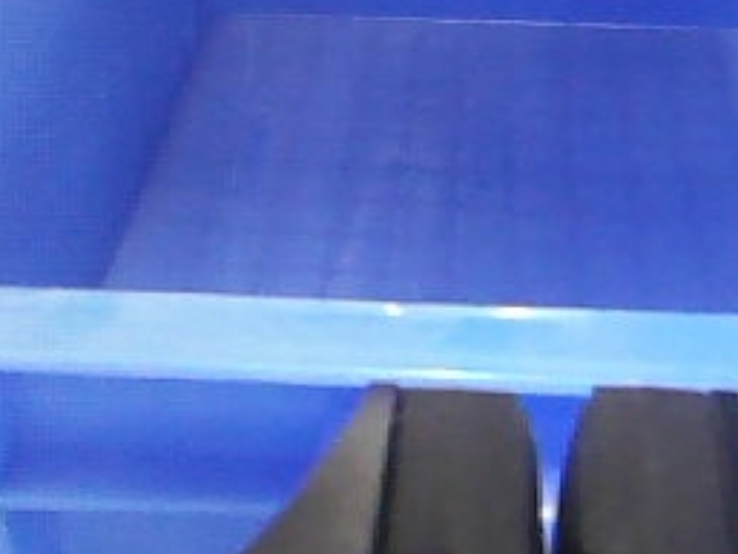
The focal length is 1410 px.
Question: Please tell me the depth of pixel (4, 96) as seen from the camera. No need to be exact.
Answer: 35 cm.

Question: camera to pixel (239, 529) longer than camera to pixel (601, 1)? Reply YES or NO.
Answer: NO.

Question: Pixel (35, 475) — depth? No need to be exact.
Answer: 20 cm.

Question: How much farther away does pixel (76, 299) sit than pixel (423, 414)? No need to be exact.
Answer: 7 cm.

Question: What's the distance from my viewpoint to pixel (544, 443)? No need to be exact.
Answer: 18 cm.

